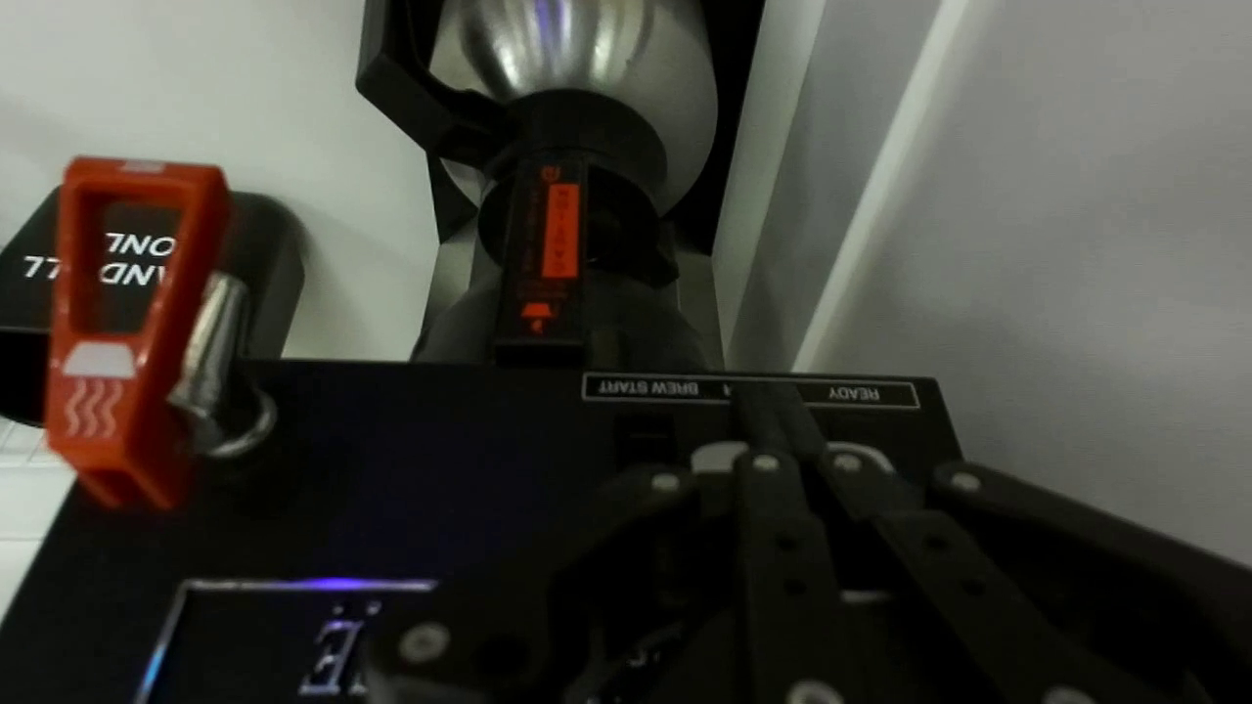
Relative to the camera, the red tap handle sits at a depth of 0.13 m.
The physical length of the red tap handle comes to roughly 0.07 m.
